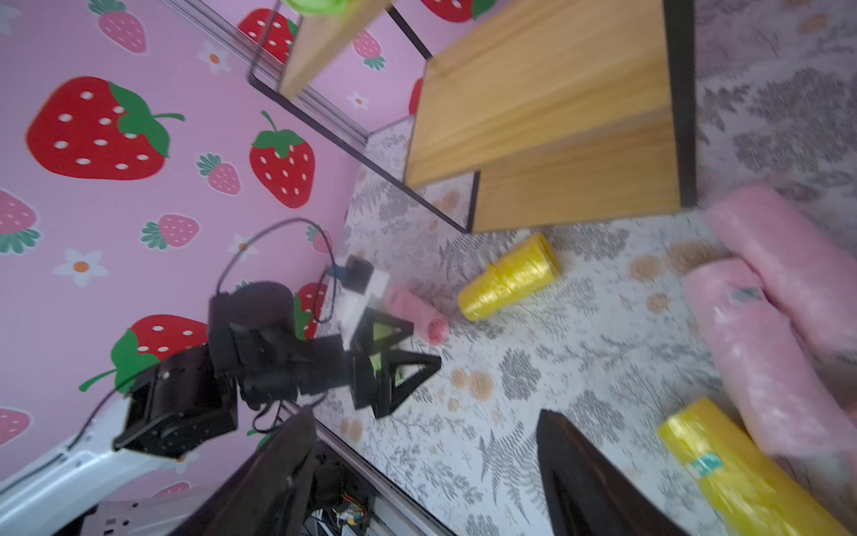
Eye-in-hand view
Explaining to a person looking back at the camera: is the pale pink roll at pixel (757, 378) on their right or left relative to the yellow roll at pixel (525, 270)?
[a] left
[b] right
a
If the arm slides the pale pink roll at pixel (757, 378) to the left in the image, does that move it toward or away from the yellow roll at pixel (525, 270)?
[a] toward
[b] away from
a
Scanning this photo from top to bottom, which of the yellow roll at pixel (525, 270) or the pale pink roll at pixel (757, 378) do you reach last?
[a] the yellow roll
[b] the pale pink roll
b
